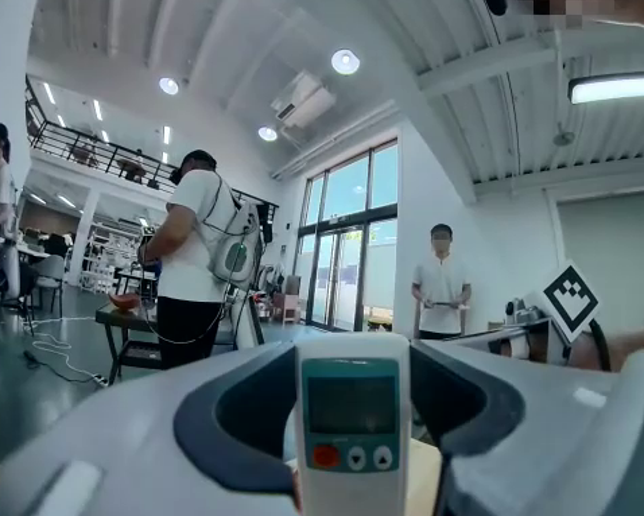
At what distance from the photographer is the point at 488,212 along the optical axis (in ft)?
7.232

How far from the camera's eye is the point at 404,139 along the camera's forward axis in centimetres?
341.2

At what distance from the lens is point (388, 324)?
3.117 meters

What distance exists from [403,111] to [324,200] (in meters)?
4.325

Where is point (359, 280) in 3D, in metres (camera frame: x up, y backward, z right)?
(-0.473, -4.097, 0.745)

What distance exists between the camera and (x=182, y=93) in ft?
14.465

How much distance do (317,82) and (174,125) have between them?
4305 millimetres

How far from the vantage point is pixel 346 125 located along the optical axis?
4150mm

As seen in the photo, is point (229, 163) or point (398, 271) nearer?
point (398, 271)

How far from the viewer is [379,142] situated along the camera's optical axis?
4.082 m

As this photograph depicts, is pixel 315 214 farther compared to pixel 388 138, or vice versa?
pixel 315 214

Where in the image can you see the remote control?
(352, 435)

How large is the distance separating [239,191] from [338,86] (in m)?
4.174

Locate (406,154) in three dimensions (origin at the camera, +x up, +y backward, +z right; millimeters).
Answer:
(1965, -3353, 1559)

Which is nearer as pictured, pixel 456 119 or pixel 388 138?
pixel 456 119

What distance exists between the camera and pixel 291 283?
5.539 metres

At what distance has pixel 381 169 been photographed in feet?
13.539

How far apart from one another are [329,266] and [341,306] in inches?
40.05
